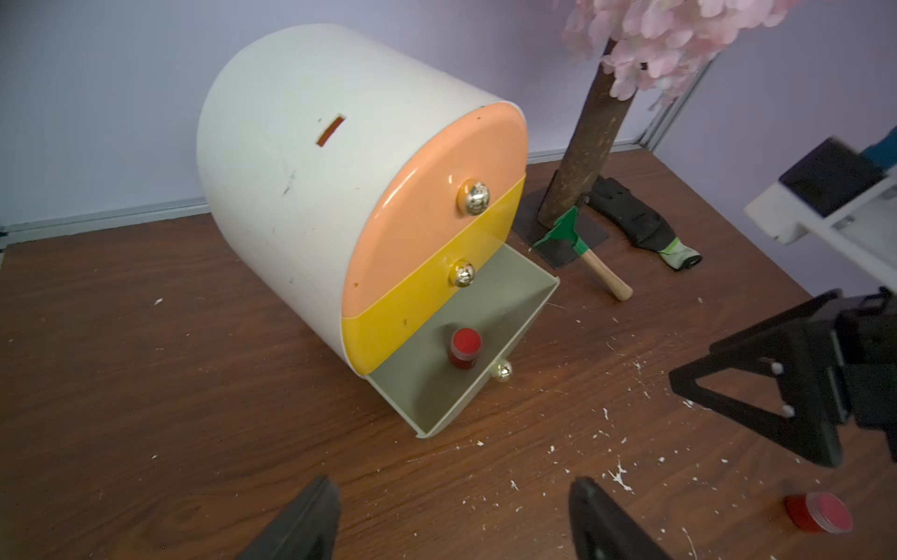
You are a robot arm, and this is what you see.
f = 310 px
What distance is the red paint can located at (465, 348) from the robot's fingertips in metres? Return JSON.
=> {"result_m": 0.241}
